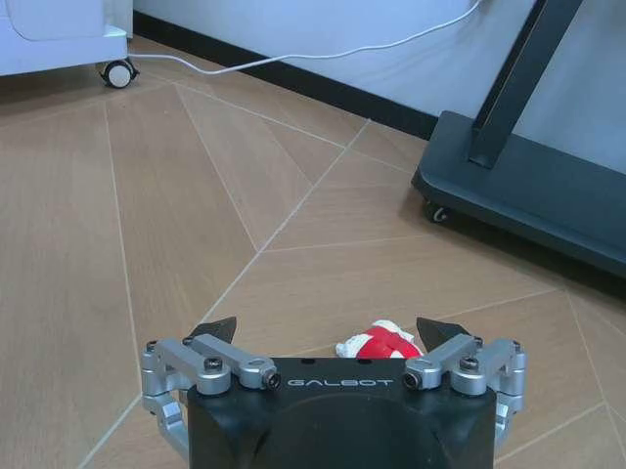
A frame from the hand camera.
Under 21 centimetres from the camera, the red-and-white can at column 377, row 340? No.
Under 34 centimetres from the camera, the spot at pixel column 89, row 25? No.
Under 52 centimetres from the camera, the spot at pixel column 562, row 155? No.
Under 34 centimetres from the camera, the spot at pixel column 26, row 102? No.
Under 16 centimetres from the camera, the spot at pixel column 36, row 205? No.
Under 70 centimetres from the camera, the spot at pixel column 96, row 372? Yes.
